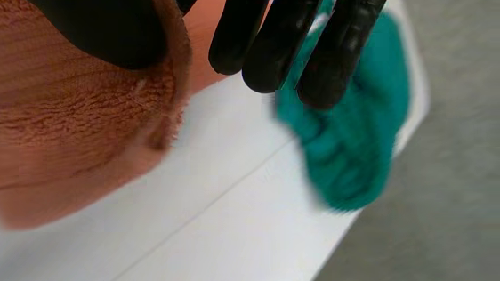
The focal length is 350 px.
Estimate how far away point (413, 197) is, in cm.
74.6
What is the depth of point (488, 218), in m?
0.658
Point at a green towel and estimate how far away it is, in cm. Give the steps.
Location: (347, 140)
Edge pixels: (289, 126), (408, 103)
Size in the image = sqrt((408 - 289)**2 + (126 - 103)**2) = 121 px
True size ~ 10.3 cm
Depth = focal length * true size / size in the image = 350 * 10.3 / 121 = 29.8 cm
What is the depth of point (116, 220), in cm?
21.1
